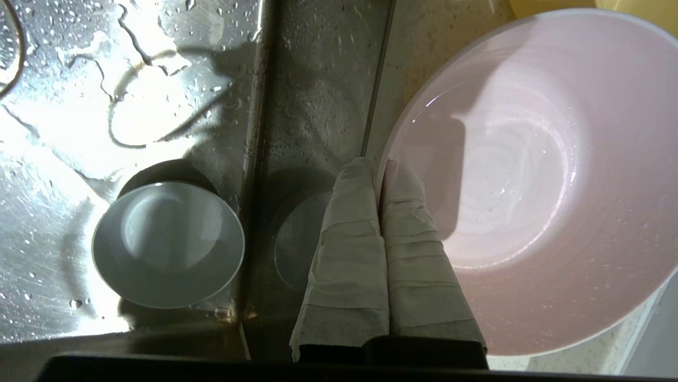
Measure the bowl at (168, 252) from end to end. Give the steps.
Physical size ~ 12.1 cm
Edges: (162, 182), (174, 308)
Size in the image = sqrt((174 - 162)**2 + (308 - 182)**2) = 127 px
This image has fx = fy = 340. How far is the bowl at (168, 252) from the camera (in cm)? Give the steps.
Distance = focal length * physical size / size in the image = 340 * 12.1 / 127 = 32.4 cm
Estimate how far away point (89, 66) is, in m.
0.278
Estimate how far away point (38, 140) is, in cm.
28.1
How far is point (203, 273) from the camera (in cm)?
34.3
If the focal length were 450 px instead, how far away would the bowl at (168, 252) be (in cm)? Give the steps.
Distance = focal length * physical size / size in the image = 450 * 12.1 / 127 = 42.9 cm
